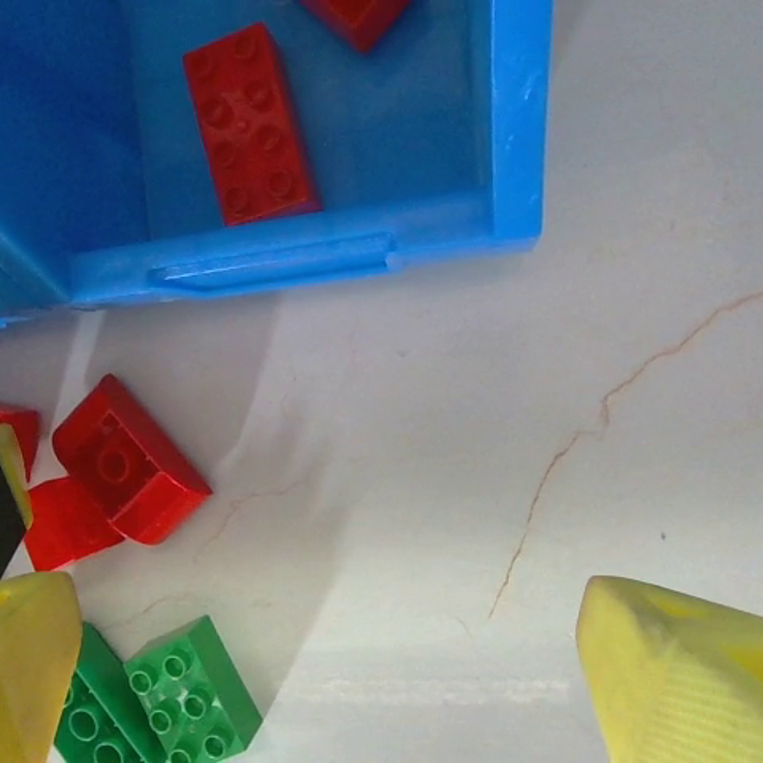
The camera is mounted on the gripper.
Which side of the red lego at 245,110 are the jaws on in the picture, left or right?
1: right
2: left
1
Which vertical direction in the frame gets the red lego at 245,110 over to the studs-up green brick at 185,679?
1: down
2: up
1
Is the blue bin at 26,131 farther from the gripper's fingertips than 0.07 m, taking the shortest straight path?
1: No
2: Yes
2
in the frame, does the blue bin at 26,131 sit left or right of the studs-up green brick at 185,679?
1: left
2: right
1
